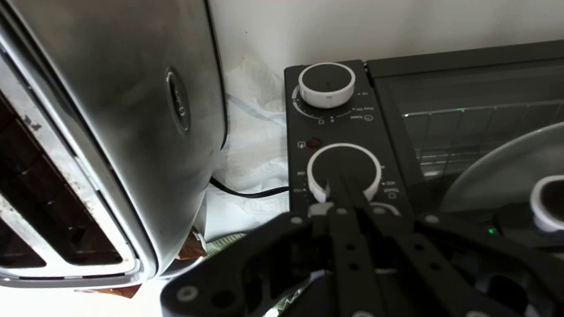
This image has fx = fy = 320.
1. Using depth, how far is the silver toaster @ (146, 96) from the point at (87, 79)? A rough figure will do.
It's about 4 centimeters.
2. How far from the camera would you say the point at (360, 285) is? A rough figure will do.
8 centimeters or so.
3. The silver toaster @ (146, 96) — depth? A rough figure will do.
The camera is 17 centimeters from the silver toaster @ (146, 96).
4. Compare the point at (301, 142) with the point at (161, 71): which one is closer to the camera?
That's the point at (161, 71).
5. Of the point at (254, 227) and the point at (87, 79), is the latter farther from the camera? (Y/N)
N
